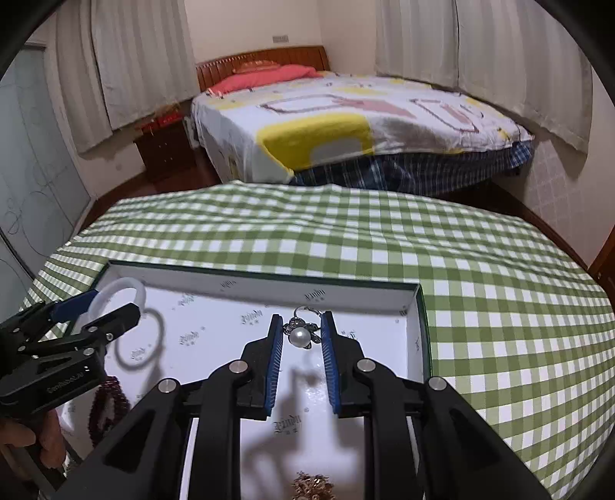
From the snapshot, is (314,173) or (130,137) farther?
(130,137)

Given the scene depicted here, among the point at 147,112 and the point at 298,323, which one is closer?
the point at 298,323

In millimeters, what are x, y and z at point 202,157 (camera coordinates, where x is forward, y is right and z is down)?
(1893, -896, -979)

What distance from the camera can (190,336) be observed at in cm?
18.1

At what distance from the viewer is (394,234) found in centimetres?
25.9

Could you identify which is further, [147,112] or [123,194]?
[123,194]

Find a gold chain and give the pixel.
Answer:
(311, 487)

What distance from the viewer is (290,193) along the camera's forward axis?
0.35 m

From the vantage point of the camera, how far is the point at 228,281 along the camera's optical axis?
190 mm

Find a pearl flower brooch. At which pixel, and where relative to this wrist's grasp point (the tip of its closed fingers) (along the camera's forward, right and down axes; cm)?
(299, 337), offset (-1.2, -0.1, 0.1)

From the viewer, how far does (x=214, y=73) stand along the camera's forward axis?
1538 mm

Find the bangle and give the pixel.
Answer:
[127, 287]

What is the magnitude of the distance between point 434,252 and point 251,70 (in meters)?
2.10

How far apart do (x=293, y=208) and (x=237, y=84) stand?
70.00 inches

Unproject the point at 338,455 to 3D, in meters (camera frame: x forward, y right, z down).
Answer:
(0.111, 0.024, 0.121)

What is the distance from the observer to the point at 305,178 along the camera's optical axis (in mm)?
396

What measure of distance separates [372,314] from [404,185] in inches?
16.84

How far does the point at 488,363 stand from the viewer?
0.13 meters

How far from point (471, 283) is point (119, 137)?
2.61 m

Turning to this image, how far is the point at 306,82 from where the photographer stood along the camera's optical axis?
1.13 metres
